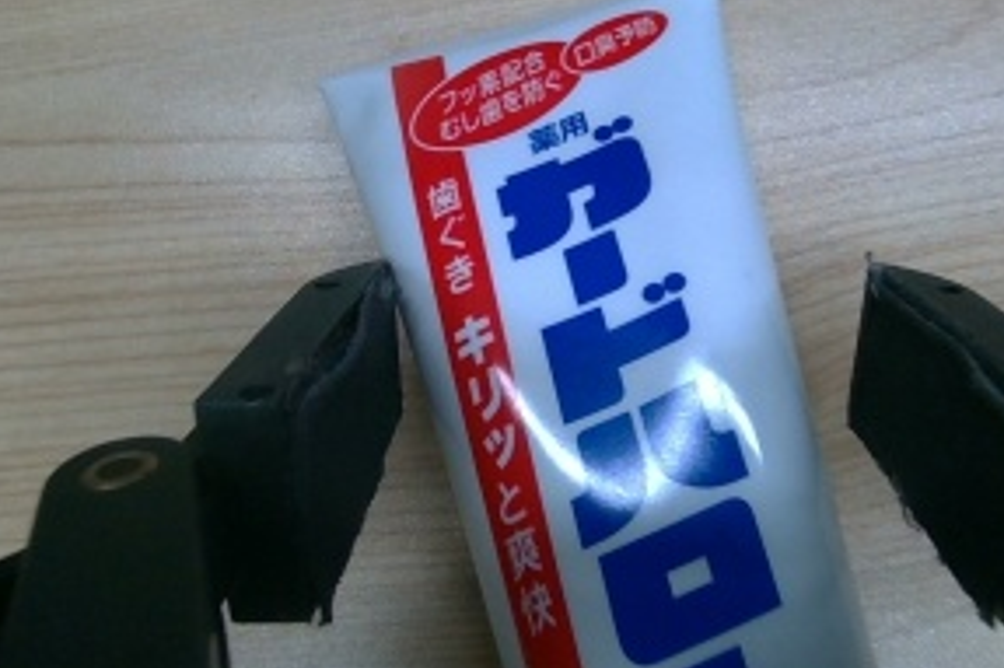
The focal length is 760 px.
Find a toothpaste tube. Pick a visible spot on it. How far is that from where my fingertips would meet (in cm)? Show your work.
Where the fingertips would meet: pixel (621, 323), depth ≈ 11.4 cm
Toothpaste tube: pixel (543, 141), depth ≈ 10.0 cm
Forward = object depth - fingertip depth = 10.0 - 11.4 = -1.4 cm
Right of the fingertips ≈ -1.1 cm
Down from the fingertips ≈ -2.5 cm
Straight-line distance = √(forward² + right² + down²) = √((-1.4)² + (-1.1)² + (-2.5)²) = 3.1 cm
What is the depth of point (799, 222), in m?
0.118
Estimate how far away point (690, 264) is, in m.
0.092
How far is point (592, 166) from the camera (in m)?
0.098
